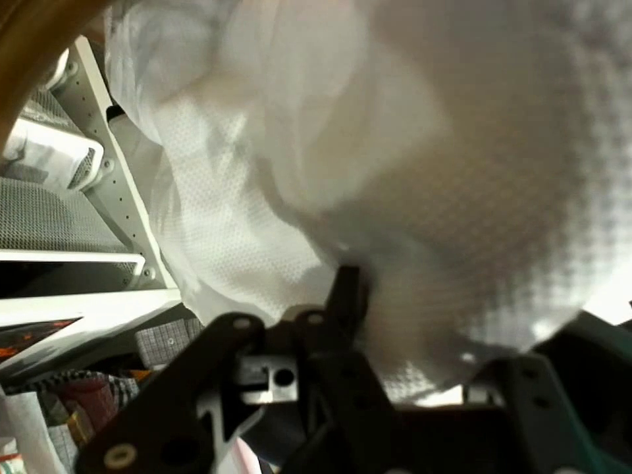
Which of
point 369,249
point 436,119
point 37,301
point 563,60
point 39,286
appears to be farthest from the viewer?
point 39,286

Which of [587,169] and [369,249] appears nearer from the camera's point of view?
[587,169]

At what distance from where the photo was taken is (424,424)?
0.312 ft

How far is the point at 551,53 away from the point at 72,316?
55.5 centimetres

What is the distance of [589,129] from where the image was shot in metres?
0.095

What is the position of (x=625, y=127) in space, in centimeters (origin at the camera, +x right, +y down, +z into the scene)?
(5.6, -2.0, 9.3)

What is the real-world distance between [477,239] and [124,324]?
67.7cm

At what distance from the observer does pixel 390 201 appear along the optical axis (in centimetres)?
13.0

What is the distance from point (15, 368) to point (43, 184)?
0.834 ft

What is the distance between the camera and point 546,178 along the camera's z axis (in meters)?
0.102

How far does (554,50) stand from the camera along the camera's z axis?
0.097m

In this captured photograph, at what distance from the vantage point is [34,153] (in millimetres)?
638

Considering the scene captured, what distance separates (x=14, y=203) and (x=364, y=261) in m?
0.572

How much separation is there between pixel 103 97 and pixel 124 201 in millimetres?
179

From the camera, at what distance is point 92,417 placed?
0.617 meters

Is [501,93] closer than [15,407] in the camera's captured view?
Yes

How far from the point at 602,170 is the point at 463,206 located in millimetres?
28

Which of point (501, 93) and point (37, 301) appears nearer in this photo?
point (501, 93)

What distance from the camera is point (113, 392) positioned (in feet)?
2.093

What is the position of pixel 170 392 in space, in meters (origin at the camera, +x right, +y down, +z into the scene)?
(-0.030, 0.032, 0.098)

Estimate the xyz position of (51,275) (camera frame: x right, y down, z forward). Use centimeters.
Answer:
(-33.4, 4.9, 58.6)

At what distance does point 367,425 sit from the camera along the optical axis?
8.4 centimetres

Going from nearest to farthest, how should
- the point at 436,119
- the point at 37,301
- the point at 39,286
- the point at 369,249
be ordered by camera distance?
1. the point at 436,119
2. the point at 369,249
3. the point at 37,301
4. the point at 39,286
